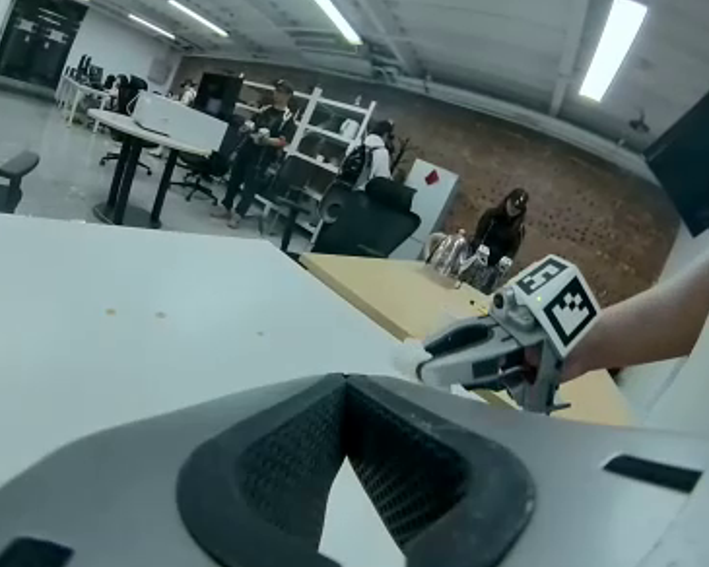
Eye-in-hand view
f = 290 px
Input: Along the camera's viewing axis, how much farther is the spot at 202,197 than the spot at 195,315?
Output: The spot at 202,197 sits 297.4 cm further back.
Input: depth of the spot at 455,383
Output: The camera is 29.0 cm from the spot at 455,383.
Input: Along the viewing direction, how far away is the spot at 383,96?
Output: Roughly 368.2 cm.
Input: Which one's nearer, the spot at 307,193 or the spot at 317,284?
Output: I'd say the spot at 317,284.
Input: So how far away from us is the spot at 278,294 in this picture?
Output: I'd estimate 48.8 cm.
Input: dist the spot at 383,96 to the spot at 455,383?
Output: My estimate is 439.9 cm.
